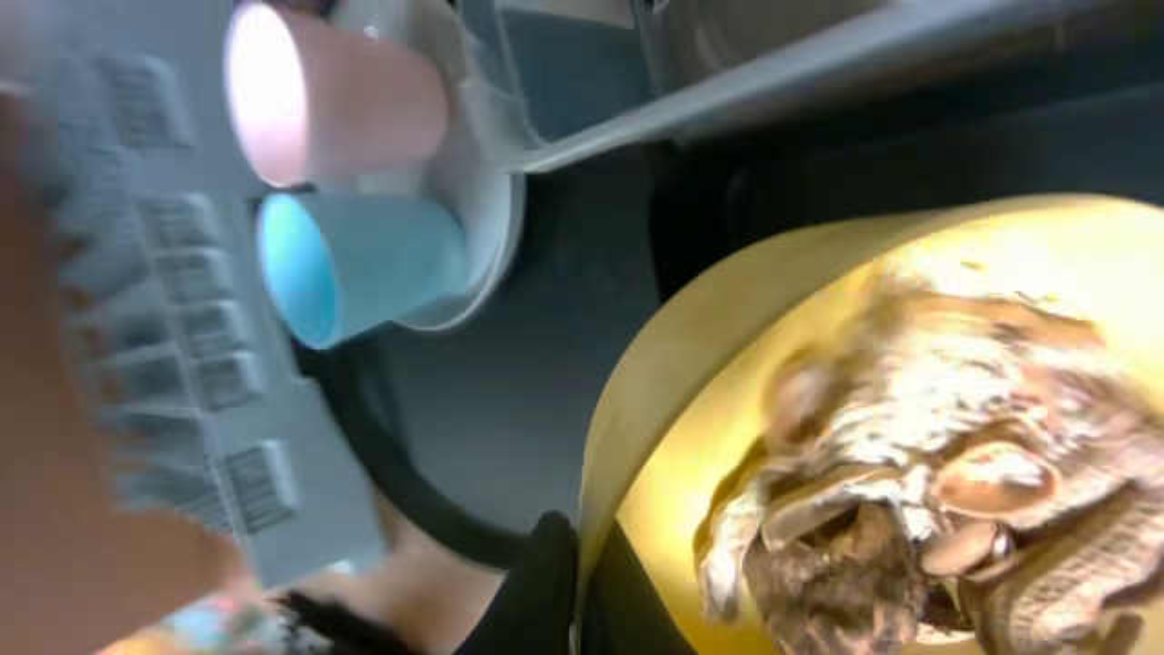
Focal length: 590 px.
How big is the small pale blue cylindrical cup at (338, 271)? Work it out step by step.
Physical size ≈ 10.5 cm
Endpoints: (262, 271), (466, 271)
Apparent size = 466 - 262 = 204 px
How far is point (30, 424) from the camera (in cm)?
79.4
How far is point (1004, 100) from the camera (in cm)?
16.0
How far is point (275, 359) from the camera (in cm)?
45.4
